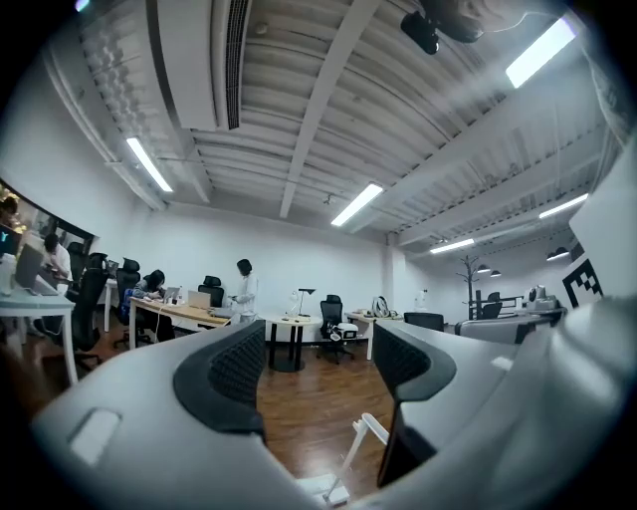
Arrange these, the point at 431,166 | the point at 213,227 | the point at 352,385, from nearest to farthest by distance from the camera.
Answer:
the point at 352,385 → the point at 431,166 → the point at 213,227

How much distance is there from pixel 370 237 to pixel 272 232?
7.967ft

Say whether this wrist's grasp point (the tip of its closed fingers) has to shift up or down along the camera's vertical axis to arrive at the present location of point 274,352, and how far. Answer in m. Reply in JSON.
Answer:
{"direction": "down", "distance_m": 1.367}

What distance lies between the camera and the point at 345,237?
3.50 metres

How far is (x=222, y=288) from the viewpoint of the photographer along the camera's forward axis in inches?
91.45

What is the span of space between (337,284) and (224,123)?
3206mm

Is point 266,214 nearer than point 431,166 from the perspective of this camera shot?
No

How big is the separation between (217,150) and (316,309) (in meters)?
3.22

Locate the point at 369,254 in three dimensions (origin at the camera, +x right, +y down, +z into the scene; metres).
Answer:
(1.264, 0.091, 3.644)

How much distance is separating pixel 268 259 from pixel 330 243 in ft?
4.56

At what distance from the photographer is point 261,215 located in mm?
2885

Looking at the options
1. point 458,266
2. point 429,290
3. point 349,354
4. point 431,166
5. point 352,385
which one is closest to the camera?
point 352,385

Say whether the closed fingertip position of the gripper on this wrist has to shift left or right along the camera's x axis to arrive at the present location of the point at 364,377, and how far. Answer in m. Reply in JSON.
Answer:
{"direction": "right", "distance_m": 0.584}

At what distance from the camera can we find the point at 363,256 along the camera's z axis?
3.56 meters

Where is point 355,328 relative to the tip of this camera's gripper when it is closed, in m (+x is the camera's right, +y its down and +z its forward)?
(0.563, 1.158, 2.048)

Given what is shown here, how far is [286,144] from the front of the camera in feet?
5.50

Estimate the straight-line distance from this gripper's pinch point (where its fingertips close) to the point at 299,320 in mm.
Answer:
1997

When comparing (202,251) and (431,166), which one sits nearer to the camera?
(431,166)

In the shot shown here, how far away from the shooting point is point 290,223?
310.0cm

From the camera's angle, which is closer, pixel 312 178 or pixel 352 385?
pixel 352 385

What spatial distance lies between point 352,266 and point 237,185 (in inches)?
116.20

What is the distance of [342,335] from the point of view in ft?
6.78

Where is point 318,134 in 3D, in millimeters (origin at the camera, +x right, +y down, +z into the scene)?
(-3, -1372, 1517)

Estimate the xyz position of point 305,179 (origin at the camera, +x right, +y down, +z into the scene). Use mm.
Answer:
(-232, -1162, 2310)

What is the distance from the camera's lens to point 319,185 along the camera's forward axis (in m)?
2.43

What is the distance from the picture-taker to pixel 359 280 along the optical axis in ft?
11.14

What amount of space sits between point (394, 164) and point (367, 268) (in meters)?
2.38
